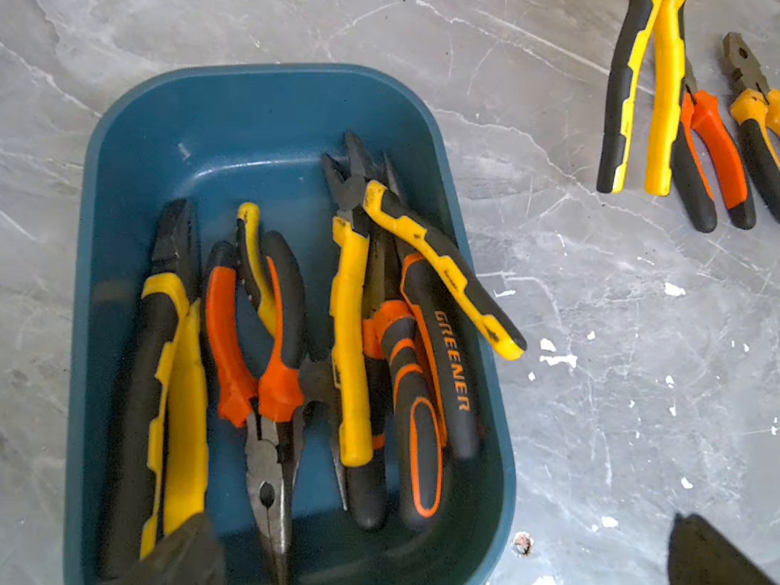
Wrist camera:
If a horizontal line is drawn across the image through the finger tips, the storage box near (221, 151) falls above it.
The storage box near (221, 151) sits 9.8in from the gripper's fingertips.
